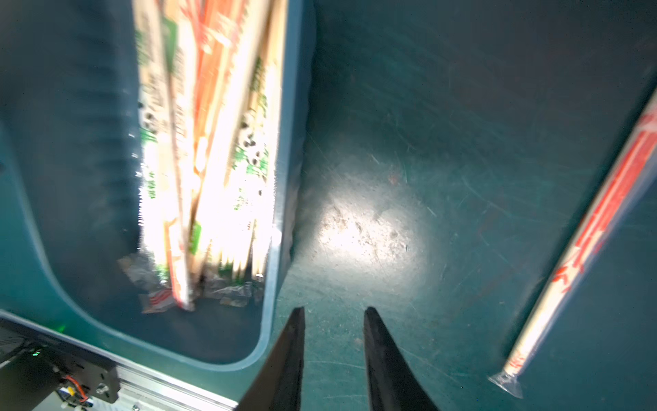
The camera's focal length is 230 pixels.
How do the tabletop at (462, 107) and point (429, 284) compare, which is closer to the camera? tabletop at (462, 107)
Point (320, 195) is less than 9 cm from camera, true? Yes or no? no
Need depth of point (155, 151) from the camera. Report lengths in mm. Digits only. 156
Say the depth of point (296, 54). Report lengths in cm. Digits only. 8.7
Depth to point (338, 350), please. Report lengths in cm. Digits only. 21.1
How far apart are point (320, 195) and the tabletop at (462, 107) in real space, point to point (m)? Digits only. 0.102
